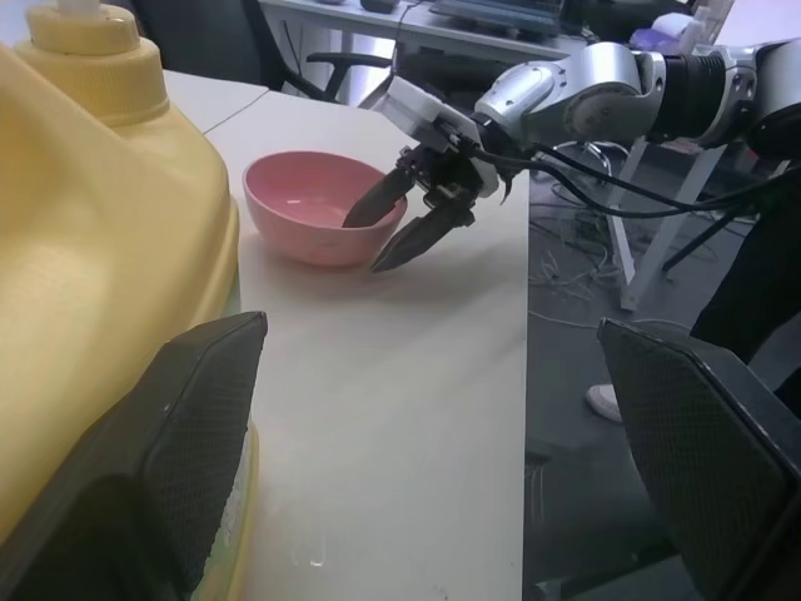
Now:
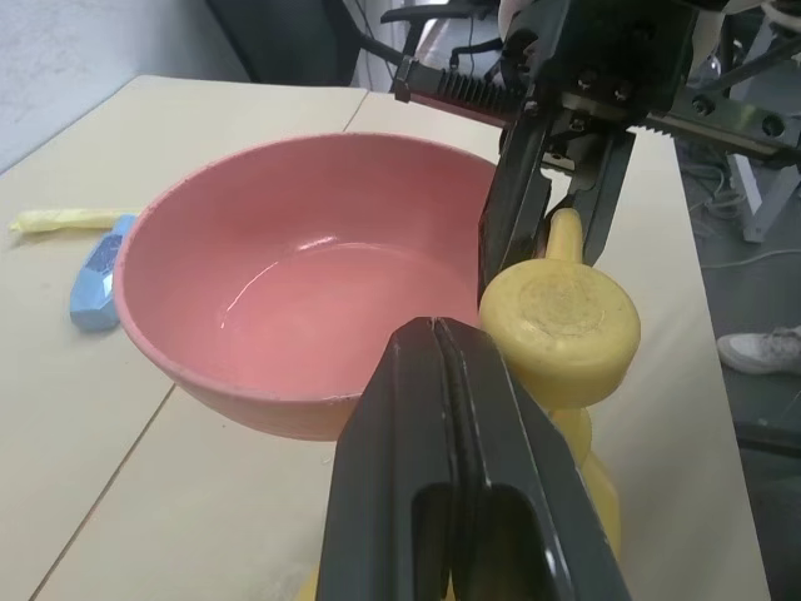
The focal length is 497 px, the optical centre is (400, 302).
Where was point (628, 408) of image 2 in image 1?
[438, 322]
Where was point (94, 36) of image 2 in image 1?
out of view
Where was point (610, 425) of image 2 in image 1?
[417, 331]
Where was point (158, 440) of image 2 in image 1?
out of view
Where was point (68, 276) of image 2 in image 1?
out of view
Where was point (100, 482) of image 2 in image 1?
out of view
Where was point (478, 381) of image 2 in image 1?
on the gripper
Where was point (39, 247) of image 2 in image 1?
out of view
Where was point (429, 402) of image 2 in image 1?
on the gripper
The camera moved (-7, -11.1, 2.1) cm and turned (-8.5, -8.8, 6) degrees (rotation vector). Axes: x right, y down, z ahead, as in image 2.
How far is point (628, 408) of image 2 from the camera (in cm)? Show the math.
Match in image 1: (438, 322)
Lens distortion: small
Corrected for the turn = (438, 322) rotated by (8.5, 8.8, -6) degrees = (515, 239)
Shift in y = 239 - 408 = -169 px
Pixels from centre = 239 - 302 = -63 px
Depth = (focal length × move down - pixels from centre × move ahead) / shift = (497 × (-11.1) - (-63) × 2.1) / (-169) = (-5516.7 - (-132.3)) / (-169) = -5384.4 / (-169) = 31.9 cm
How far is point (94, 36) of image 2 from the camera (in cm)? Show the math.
Match in image 1: out of view, so can't triangulate
Depth ≈ 66.3 cm
